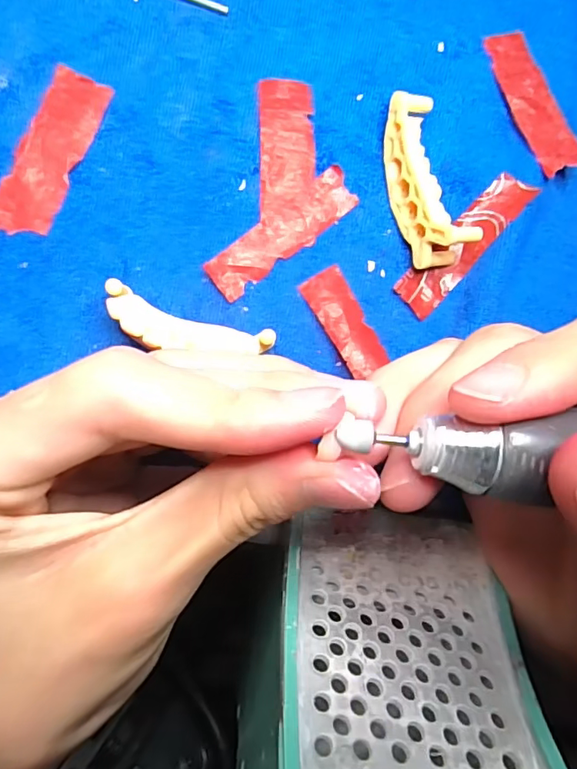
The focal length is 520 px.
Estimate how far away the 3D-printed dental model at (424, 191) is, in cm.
17.7
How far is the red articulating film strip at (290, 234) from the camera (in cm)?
17.9
